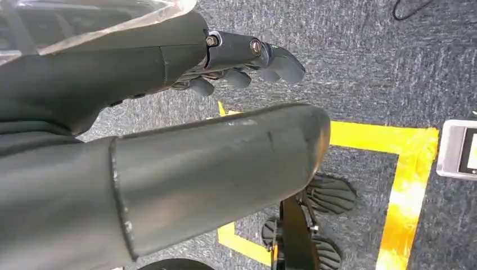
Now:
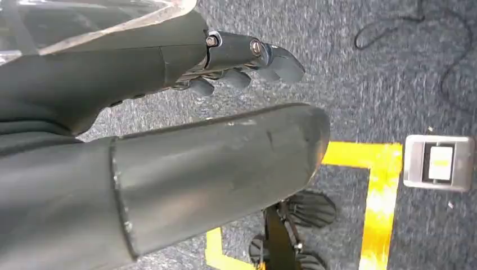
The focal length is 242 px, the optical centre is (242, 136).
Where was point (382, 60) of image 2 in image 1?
[423, 33]
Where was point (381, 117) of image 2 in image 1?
[416, 98]
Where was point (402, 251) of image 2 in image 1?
[427, 246]
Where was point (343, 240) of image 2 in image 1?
[362, 229]
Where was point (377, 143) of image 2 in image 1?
[410, 127]
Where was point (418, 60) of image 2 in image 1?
[468, 33]
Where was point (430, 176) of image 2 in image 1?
[469, 166]
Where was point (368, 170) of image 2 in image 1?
[397, 156]
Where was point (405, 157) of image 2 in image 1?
[441, 144]
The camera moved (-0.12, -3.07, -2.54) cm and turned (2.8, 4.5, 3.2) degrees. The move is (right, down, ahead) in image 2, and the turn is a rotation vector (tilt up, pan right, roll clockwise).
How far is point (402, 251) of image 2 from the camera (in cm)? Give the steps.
In image 1: (427, 246)
Lens distortion: small
With the camera's turn undone = (427, 246) rotated by (-2.8, -4.5, -3.2) degrees = (408, 244)
Parallax in y = 244 − 251 = -7 px, too small to triangulate
Depth ≈ 59.1 cm
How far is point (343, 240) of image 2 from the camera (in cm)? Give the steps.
In image 1: (362, 229)
Lens distortion: small
With the camera's turn undone = (362, 229) rotated by (-2.8, -4.5, -3.2) degrees = (346, 233)
Parallax in y = 233 − 240 = -7 px, too small to triangulate
Depth ≈ 64.9 cm
